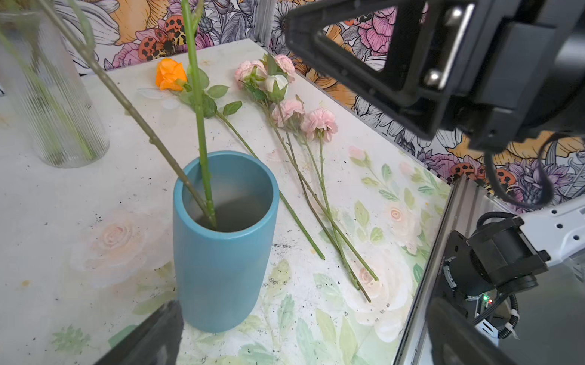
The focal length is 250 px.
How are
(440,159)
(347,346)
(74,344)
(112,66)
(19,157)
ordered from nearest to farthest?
1. (74,344)
2. (347,346)
3. (19,157)
4. (112,66)
5. (440,159)

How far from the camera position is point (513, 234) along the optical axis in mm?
333

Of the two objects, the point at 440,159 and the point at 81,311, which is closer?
the point at 81,311

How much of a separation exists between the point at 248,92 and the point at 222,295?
0.488 metres

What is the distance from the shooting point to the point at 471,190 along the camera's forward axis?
2.006ft

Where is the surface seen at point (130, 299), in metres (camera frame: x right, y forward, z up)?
(-0.192, 0.316, -0.129)

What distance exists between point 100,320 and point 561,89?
427mm

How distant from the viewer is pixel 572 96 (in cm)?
10.7

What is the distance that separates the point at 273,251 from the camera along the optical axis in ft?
1.292

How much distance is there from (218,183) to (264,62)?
50.4 centimetres

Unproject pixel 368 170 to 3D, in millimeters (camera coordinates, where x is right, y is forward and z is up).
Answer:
(172, 561, 27)

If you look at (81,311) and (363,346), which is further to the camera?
(363,346)

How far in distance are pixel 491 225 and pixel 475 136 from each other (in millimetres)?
342

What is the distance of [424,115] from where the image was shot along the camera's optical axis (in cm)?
11.0

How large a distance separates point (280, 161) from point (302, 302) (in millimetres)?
250

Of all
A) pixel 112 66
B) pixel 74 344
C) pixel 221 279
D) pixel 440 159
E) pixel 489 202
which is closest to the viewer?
pixel 221 279

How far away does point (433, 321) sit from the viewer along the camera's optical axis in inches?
3.58

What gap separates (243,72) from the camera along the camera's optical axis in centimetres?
57.8

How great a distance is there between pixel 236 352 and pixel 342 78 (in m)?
0.316

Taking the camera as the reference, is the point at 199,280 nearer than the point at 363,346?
Yes

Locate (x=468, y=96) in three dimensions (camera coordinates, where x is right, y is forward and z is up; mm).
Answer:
(74, 101, 34)

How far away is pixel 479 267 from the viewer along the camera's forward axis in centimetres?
38.4

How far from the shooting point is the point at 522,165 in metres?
0.554
